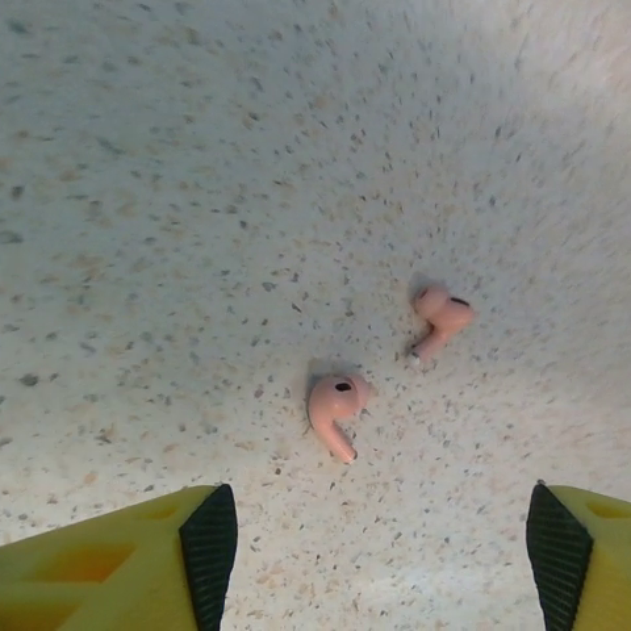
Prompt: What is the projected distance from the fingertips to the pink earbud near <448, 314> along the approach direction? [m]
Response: 0.108 m

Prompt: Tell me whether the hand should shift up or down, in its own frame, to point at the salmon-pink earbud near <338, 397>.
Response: down

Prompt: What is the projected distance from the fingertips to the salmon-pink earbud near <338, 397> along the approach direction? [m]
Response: 0.071 m

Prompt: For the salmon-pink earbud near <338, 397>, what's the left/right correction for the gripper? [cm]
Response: left: 1.3 cm

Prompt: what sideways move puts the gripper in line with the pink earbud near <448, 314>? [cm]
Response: right: 2.6 cm

